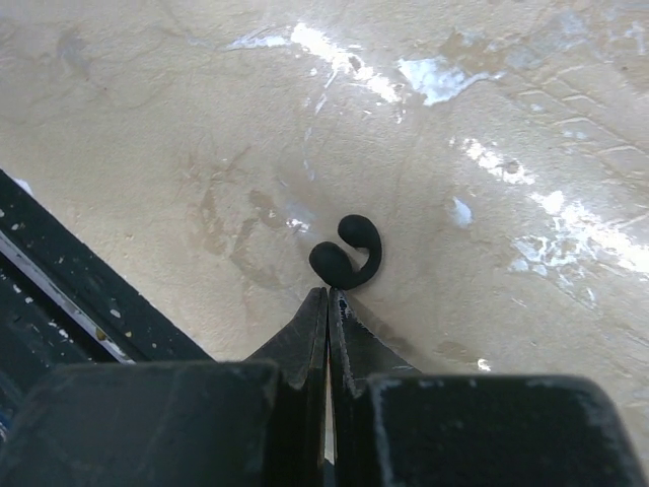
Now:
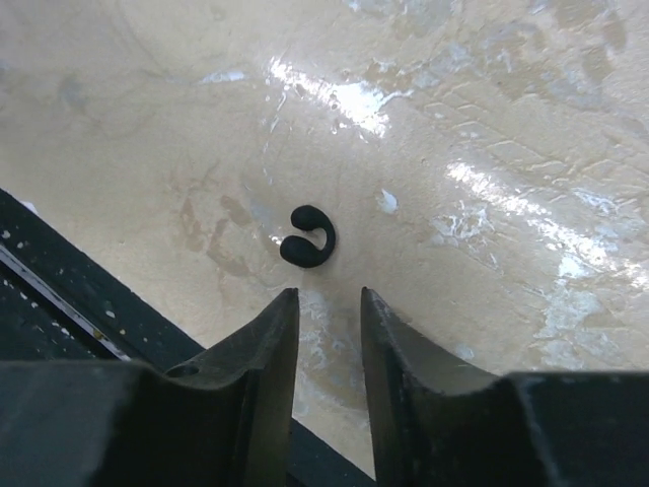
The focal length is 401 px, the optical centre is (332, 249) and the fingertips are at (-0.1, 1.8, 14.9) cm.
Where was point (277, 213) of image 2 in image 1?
[318, 216]
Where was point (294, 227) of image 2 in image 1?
[340, 238]
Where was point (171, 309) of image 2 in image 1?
[186, 319]
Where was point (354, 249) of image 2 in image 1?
[413, 268]
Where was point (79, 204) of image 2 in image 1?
[81, 187]
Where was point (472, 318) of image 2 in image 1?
[555, 364]
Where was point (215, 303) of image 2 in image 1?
[238, 317]
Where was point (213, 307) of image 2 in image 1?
[235, 322]
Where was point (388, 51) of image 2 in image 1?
[476, 18]
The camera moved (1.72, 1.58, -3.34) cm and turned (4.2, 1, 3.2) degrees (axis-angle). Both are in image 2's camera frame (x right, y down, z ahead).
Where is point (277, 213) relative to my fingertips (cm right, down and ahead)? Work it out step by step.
In image 1: (318, 216)
Lens distortion: small
Corrected for the turn = (318, 216) rotated by (-4.2, -1, -3.2) degrees = (310, 246)
Shift in x = 310 - 277 = 33 px
Pixels from centre = 310 - 332 = -22 px
Depth = (focal length · move right - pixels from centre · move ahead) / shift = (401 · 1.72 - (-22) · (-3.34)) / 33 = (689.72 - 73.48) / 33 = 616.24 / 33 = 18.7 cm
Right of the camera = (x - centre x) · depth / focal length = (277 - 332) · 18.7 / 401 = -2.6 cm
Down from the camera = (y - centre y) · depth / focal length = (213 - 249) · 18.7 / 401 = -1.7 cm
From the fingertips = (right, down, depth) - fingertips = (-2.6, -1.7, 18.7) - (-0.1, 1.8, 14.9) = (-2.5, -3.5, 3.8) cm
Between the fingers? no
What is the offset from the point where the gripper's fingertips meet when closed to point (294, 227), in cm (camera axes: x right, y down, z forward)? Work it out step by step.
In image 1: (340, 238)
Lens distortion: small
Corrected for the turn = (340, 238) rotated by (-4.2, -1, -3.2) degrees = (333, 267)
Shift in y = 267 - 227 = 40 px
Pixels from centre = 267 - 249 = 18 px
Depth = (focal length · move down - pixels from centre · move ahead) / shift = (401 · 1.58 - 18 · (-3.34)) / 40 = (633.58 - (-60.12)) / 40 = 693.7 / 40 = 17.3 cm
Right of the camera = (x - centre x) · depth / focal length = (294 - 332) · 17.3 / 401 = -1.6 cm
Down from the camera = (y - centre y) · depth / focal length = (227 - 249) · 17.3 / 401 = -0.9 cm
From the fingertips = (right, down, depth) - fingertips = (-1.6, -0.9, 17.3) - (-0.1, 1.8, 14.9) = (-1.5, -2.7, 2.4) cm
Between the fingers? no
